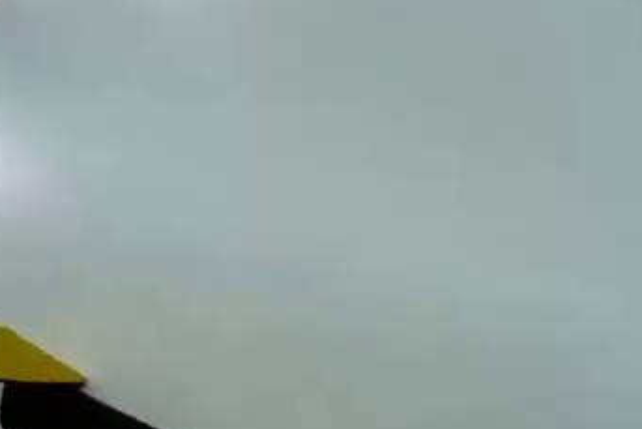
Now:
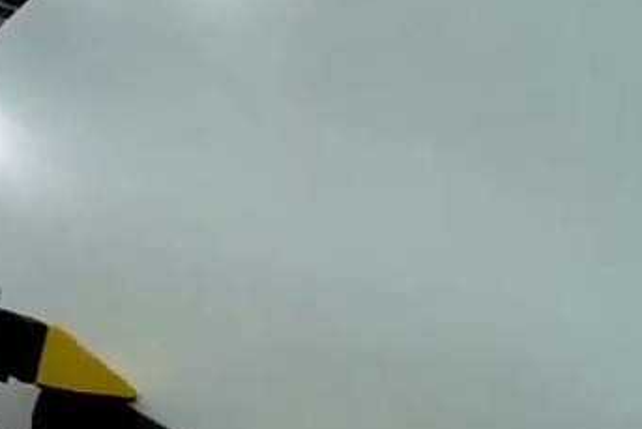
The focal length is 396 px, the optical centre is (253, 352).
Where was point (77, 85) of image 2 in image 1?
[27, 92]
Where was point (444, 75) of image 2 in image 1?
[373, 40]
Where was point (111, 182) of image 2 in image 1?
[58, 183]
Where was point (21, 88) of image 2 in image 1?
out of view
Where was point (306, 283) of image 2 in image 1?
[236, 258]
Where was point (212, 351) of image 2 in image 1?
[153, 332]
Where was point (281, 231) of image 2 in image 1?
[212, 210]
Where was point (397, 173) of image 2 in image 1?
[323, 141]
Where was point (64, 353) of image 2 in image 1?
[11, 347]
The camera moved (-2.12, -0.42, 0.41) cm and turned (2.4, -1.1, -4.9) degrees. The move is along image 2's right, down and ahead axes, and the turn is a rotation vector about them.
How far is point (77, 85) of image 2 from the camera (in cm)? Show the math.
Match in image 1: (27, 92)
Lens distortion: too large to triangulate
Depth by eye ≈ 24.2 cm
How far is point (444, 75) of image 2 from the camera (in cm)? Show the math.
Match in image 1: (373, 40)
Lens distortion: too large to triangulate
Depth by eye ≈ 15.0 cm
